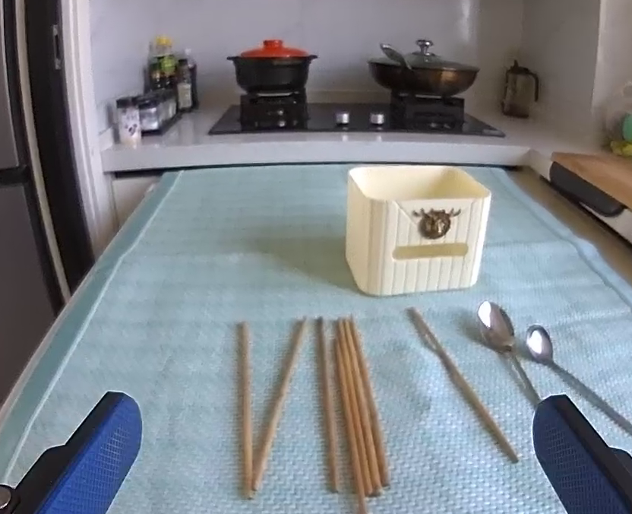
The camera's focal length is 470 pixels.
is the spot at <381, 245> nearer to camera compared to the spot at <61, 371>
(A) No
(B) Yes
-> (A)
What is the distance between the camera and the spot at <134, 198>?
(A) 24in
(B) 74in
(C) 42in
(D) 129in
-> (C)
20in: is the spot at <147, 26> farther than that from the camera?
(A) No
(B) Yes
-> (B)
please estimate depth for the spot at <573, 330>
(A) 8in
(B) 13in
(C) 30in
(D) 19in
-> (D)
